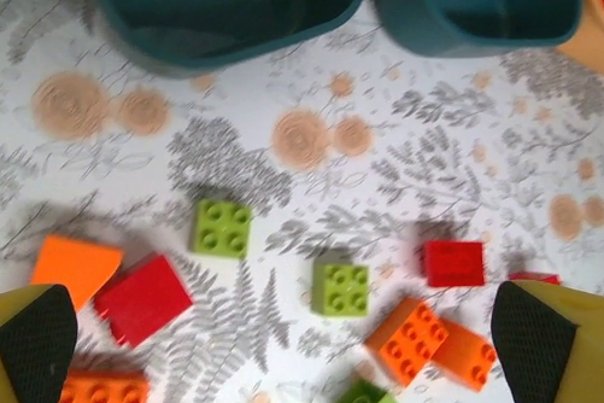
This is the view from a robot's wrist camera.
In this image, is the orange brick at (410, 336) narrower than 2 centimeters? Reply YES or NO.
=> NO
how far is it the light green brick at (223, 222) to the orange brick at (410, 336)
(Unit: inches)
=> 5.9 inches
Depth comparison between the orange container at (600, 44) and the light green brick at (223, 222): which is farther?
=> the orange container
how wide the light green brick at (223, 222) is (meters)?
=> 0.032 meters
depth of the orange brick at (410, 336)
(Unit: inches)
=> 12.1 inches
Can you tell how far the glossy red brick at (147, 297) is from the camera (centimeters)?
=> 24.0 centimeters
